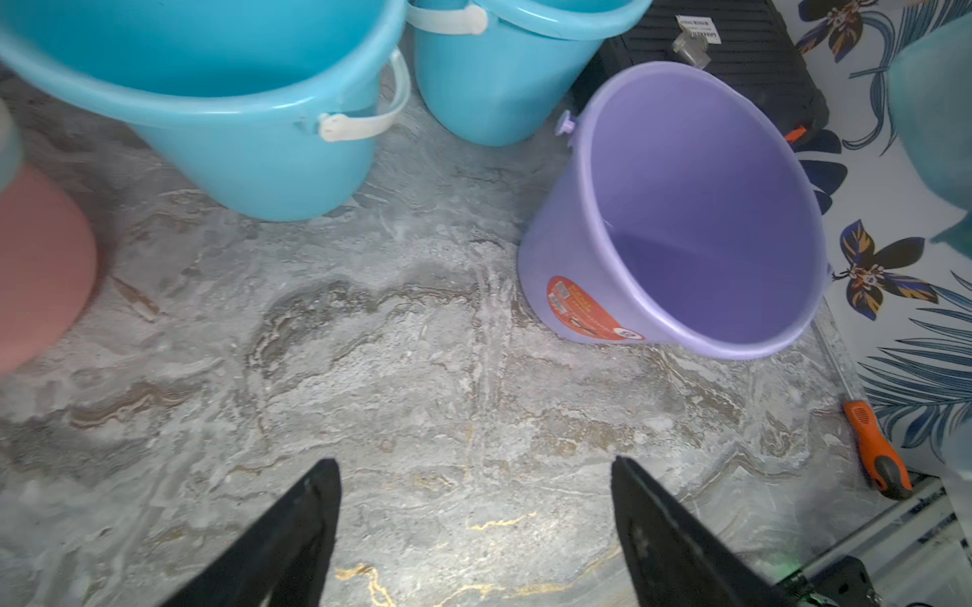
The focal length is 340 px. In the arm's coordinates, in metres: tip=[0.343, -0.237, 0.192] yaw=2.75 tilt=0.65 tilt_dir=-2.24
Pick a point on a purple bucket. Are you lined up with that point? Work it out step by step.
Purple bucket: pixel (699, 211)
Spot straight below the gripper: (431, 387)
Offset right in the picture ≈ 0.232 m
Offset up in the picture ≈ 0.145 m
Picture right, in the arm's axes = (cos(yaw), sin(yaw)) = (cos(2.75), sin(2.75)) = (-0.924, 0.382)
Picture up, in the arm's axes = (-sin(yaw), cos(yaw)) = (-0.382, -0.924)
Move = offset right × picture right + offset up × picture up = 0.232 × (-0.924, 0.382) + 0.145 × (-0.382, -0.924) = (-0.270, -0.045) m
New position = tip + move = (0.343, -0.237) + (-0.270, -0.045) = (0.073, -0.282) m
Distance to move = √((-0.270)² + (-0.045)²) = 0.274 m
Lined up (within 0.02 m)? 0.274 ≥ 0.02, so no
